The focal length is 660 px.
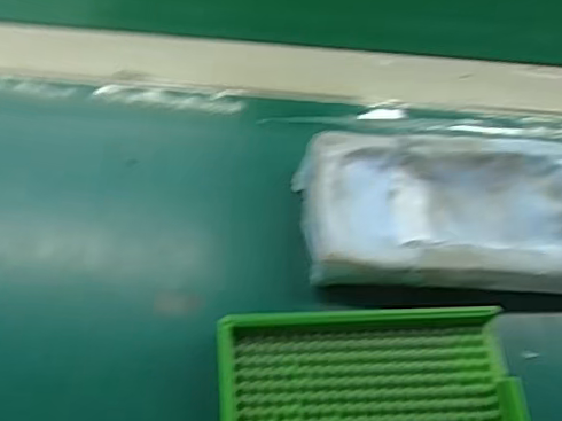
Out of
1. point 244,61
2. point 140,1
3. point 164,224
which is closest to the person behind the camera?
point 164,224

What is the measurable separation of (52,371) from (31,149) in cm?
12.8

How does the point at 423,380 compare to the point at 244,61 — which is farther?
the point at 244,61

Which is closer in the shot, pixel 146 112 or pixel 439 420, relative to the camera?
pixel 439 420

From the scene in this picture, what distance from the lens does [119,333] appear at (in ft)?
1.13

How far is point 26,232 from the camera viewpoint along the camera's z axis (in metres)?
0.36

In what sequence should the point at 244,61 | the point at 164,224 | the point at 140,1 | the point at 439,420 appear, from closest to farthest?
the point at 439,420
the point at 164,224
the point at 244,61
the point at 140,1

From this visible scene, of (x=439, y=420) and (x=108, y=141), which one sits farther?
(x=108, y=141)

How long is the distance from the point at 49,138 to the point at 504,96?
11.26 inches

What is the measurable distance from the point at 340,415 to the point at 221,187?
138 mm

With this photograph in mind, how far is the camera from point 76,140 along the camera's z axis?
381 mm

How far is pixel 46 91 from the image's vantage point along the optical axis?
39.7 cm

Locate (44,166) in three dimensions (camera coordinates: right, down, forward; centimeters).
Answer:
(-13.7, -2.5, 37.0)

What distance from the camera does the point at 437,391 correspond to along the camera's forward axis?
1.088 ft

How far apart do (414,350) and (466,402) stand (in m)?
0.03

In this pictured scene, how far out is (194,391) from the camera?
336 millimetres

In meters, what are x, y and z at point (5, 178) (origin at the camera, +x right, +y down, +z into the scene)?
(-0.158, -0.018, 0.365)

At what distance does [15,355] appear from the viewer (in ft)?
1.09

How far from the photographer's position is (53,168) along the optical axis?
0.37m

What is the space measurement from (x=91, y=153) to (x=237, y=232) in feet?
0.33

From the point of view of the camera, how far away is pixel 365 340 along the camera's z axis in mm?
339

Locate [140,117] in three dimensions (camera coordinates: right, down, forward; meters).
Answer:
(-0.086, -0.057, 0.392)

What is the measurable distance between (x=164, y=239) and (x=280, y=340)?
87 millimetres
